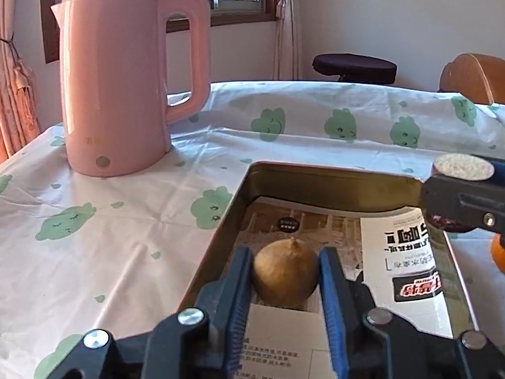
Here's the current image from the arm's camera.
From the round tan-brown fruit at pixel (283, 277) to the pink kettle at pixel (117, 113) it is 0.289 m.
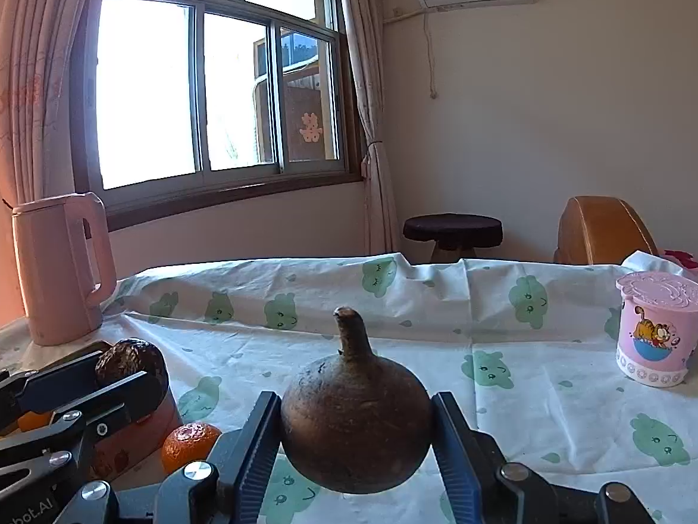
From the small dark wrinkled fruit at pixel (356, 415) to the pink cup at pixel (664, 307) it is 0.288 m.
